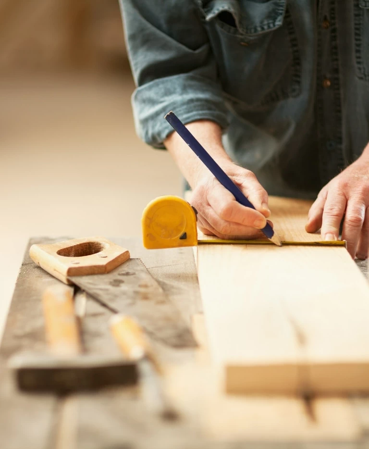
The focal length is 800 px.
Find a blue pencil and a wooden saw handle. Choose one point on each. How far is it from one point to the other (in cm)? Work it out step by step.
Blue pencil: pixel (216, 170), depth ≈ 87.4 cm
Wooden saw handle: pixel (78, 257), depth ≈ 83.6 cm
Offset in the image plane ≈ 17.2 cm
Depth offset = 87.4 - 83.6 = 3.8 cm
Straight-line distance = √(offset in the image plane² + depth offset²) = √(17.2² + 3.8²) = 17.6 cm
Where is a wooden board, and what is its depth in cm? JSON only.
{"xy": [286, 223], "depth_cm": 97.1}
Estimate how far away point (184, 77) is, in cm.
107.0
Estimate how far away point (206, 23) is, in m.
1.09
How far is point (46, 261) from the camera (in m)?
0.84
